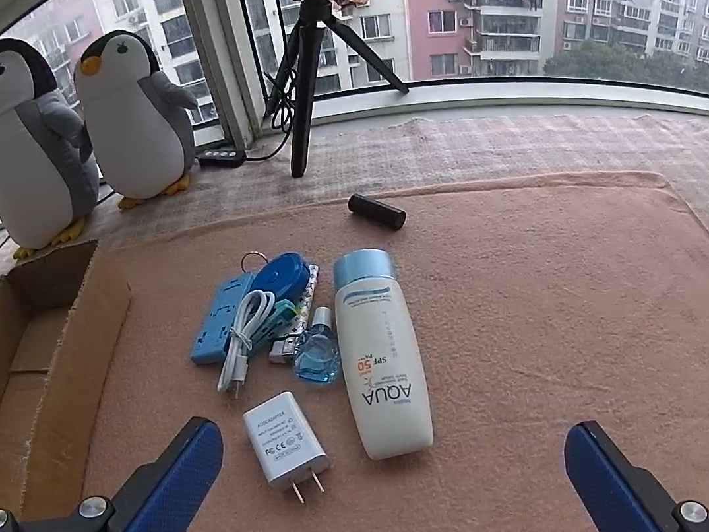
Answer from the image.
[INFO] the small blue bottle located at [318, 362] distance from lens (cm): 24
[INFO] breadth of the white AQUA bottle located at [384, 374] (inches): 2
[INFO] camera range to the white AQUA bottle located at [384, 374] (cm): 23
